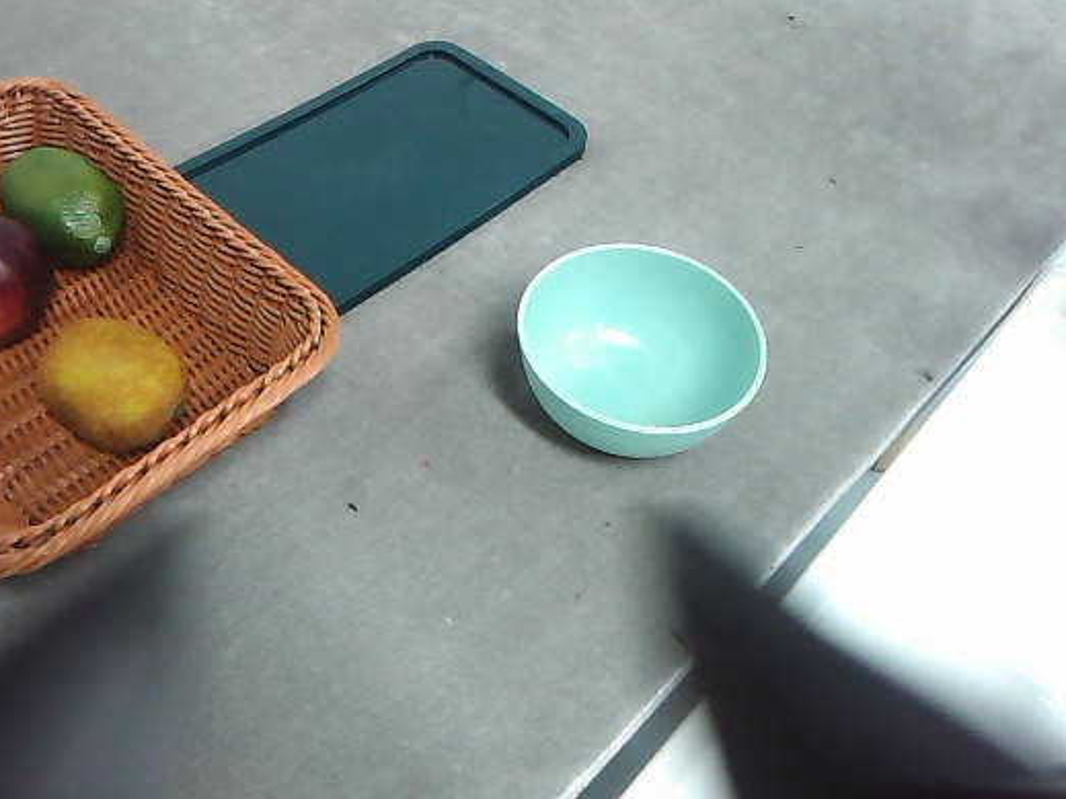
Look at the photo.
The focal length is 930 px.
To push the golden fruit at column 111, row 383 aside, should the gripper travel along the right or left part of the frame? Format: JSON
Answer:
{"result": "left"}
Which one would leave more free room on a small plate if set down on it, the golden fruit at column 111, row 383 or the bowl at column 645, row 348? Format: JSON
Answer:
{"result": "the golden fruit"}
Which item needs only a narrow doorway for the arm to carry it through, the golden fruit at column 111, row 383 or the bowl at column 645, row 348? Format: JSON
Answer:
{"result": "the golden fruit"}
